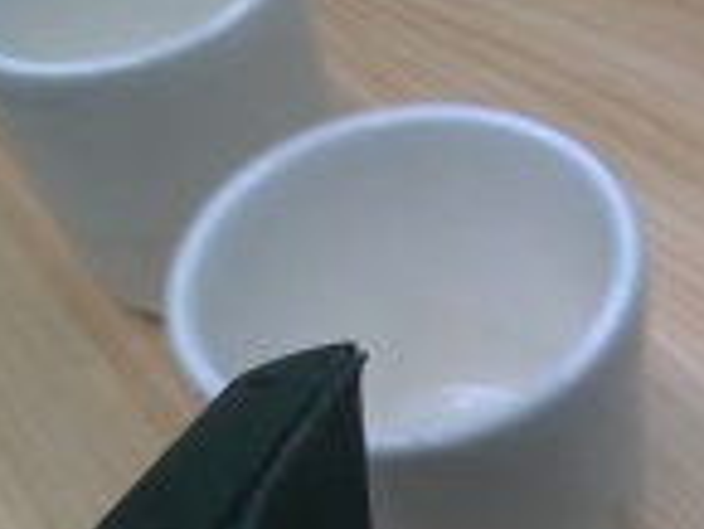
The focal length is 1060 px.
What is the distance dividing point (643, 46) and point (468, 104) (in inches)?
1.99

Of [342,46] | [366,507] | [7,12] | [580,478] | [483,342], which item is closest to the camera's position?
[366,507]

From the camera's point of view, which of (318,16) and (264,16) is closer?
(264,16)

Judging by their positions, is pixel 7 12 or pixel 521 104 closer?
pixel 7 12

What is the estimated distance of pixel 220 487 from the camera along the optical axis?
0.250 feet

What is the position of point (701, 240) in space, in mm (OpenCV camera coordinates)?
(78, -6, 227)

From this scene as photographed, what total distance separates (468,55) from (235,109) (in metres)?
0.11

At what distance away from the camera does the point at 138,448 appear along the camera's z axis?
22.1 centimetres

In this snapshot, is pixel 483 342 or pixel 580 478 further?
pixel 483 342

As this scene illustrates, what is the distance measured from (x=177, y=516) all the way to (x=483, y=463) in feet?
0.21

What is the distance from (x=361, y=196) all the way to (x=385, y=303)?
0.076ft

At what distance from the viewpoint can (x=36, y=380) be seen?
23.9 cm

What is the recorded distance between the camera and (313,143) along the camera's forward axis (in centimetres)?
16.6

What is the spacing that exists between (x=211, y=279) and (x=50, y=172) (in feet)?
0.21

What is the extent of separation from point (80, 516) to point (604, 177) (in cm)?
12.3

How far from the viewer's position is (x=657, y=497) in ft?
0.61

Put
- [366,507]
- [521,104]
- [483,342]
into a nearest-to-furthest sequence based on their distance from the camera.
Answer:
1. [366,507]
2. [483,342]
3. [521,104]

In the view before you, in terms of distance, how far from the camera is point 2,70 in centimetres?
19.3

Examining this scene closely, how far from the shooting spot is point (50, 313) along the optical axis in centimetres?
25.2

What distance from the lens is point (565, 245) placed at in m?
0.17

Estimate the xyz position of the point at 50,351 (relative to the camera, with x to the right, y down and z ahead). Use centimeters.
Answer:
(-6.1, 1.9, 24.4)

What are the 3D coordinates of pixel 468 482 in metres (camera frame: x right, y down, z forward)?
(0.015, 0.028, 0.134)

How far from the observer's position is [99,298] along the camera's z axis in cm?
25.2
